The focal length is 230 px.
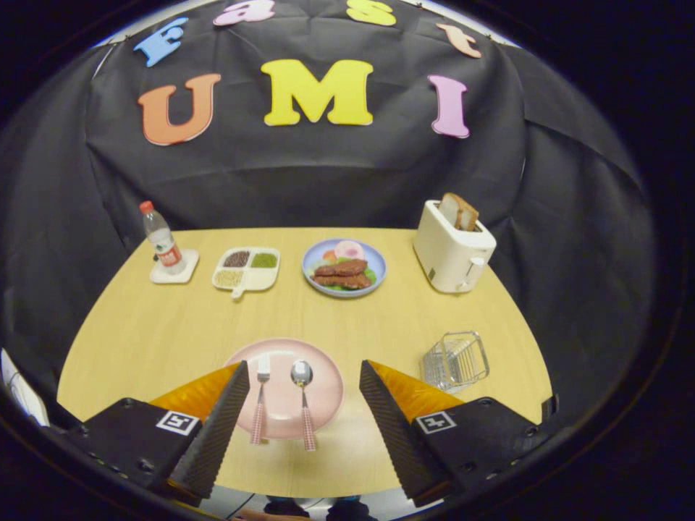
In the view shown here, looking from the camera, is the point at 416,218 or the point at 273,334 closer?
the point at 273,334

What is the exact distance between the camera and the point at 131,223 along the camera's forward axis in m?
0.65

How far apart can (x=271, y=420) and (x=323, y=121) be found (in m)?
0.87

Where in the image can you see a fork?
(260,408)

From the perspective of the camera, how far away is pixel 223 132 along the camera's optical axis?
1.832 ft

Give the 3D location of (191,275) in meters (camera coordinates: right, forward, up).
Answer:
(-0.395, 0.499, -0.042)

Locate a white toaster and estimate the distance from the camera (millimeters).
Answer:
(452, 250), 469 millimeters

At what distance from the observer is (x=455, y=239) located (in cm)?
45.6

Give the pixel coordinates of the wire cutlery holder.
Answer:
(456, 360)

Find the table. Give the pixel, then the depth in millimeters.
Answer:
(167, 333), 352 millimeters

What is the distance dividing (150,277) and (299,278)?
0.41 m

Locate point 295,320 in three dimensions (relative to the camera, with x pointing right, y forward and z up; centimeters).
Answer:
(-10.0, 44.1, -13.8)

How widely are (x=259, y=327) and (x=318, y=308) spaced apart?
0.428 feet

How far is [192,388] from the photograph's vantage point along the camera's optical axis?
8.1 cm

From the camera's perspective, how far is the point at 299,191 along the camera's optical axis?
75.6 centimetres

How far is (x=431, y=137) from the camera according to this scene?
0.68 metres

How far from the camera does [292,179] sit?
28.51 inches

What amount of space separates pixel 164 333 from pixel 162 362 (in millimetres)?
82

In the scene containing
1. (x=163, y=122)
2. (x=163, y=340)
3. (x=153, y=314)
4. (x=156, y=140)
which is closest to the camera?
(x=163, y=340)

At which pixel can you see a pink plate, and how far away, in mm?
[329,388], 324 mm

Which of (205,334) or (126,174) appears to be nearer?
(205,334)

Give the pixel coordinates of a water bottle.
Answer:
(163,238)

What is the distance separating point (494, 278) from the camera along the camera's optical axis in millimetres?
608
